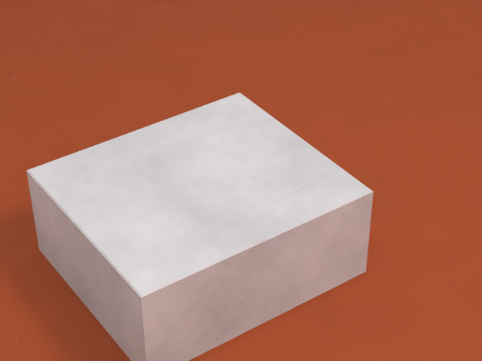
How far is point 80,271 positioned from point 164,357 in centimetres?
6.5

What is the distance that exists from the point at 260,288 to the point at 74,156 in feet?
0.401

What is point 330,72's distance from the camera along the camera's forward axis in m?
0.697

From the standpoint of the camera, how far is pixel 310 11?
30.43 inches

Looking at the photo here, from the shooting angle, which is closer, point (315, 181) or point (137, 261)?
point (137, 261)

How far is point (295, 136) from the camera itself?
1.751 ft

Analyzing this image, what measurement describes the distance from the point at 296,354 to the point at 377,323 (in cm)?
4.7

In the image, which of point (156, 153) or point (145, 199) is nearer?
point (145, 199)

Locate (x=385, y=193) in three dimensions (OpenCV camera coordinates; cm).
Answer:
(8.5, 0.8, 58.3)

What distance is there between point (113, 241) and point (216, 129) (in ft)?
0.345

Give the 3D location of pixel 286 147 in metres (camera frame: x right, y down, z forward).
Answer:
(0.024, -0.018, 0.526)

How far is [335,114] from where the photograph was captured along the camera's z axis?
0.653 metres

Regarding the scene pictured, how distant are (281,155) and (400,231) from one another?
3.43 inches

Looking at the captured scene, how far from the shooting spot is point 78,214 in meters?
0.479

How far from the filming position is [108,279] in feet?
1.515

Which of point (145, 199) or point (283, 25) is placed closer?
point (145, 199)

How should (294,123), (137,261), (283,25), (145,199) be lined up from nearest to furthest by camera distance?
1. (137,261)
2. (145,199)
3. (294,123)
4. (283,25)

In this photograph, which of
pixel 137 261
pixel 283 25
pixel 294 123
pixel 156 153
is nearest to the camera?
pixel 137 261

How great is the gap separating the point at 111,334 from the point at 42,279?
0.195ft

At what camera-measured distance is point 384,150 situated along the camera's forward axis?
619 millimetres

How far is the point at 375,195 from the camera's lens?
58.2cm

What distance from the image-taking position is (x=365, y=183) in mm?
591

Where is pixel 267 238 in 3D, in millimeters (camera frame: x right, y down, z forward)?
(13, 27, 465)
